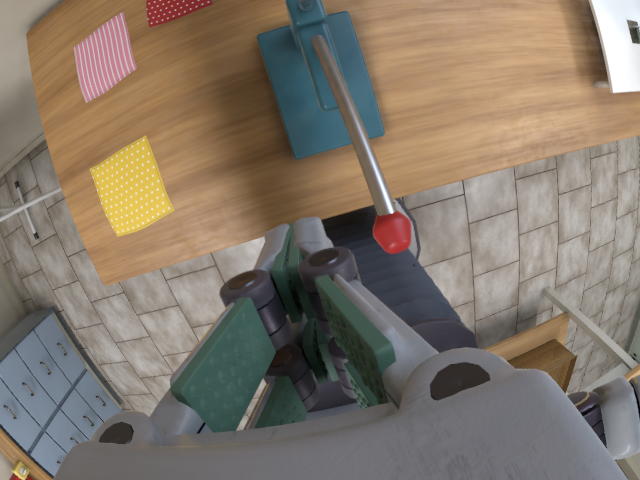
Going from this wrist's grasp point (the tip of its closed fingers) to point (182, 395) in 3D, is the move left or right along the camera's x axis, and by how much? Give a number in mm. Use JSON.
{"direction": "left", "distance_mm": 22}

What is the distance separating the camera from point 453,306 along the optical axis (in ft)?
5.169

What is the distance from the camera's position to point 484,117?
1.669 feet

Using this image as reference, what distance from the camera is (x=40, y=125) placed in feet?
3.227

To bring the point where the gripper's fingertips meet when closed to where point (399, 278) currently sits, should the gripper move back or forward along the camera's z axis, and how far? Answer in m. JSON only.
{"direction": "forward", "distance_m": 0.373}

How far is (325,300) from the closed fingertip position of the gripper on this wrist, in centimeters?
5.8

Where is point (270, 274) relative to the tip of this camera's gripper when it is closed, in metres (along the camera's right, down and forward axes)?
(-0.011, -0.009, -0.029)

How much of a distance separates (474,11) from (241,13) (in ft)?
1.419

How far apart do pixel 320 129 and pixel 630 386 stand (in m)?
0.596

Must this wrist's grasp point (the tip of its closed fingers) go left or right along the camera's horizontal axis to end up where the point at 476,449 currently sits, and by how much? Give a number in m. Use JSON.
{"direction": "right", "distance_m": 0.020}

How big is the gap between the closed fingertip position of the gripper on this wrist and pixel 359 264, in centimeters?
48.8

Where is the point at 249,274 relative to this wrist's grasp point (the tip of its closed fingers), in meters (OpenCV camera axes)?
(-0.016, -0.010, -0.038)

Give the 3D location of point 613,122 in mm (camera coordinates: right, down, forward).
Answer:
(738, -295, 500)

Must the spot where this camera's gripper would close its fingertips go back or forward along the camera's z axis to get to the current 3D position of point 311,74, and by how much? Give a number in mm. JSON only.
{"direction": "forward", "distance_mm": 226}

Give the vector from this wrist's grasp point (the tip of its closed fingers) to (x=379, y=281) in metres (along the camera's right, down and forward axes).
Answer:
(0.107, 0.051, 0.402)

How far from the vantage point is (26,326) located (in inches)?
51.57

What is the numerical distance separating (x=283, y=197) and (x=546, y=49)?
0.642m

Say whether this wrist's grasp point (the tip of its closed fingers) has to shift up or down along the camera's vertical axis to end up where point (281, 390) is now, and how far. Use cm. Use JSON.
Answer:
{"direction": "down", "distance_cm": 2.4}

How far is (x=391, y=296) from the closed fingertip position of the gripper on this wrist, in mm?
360

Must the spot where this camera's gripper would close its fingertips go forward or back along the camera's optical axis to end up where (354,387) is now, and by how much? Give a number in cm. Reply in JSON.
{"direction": "back", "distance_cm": 4.6}
